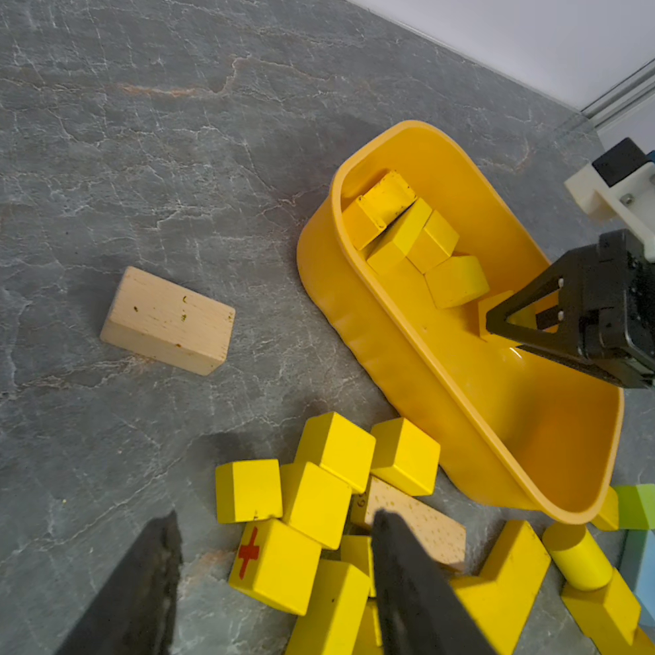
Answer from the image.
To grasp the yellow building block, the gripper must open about 3.7 centimeters.
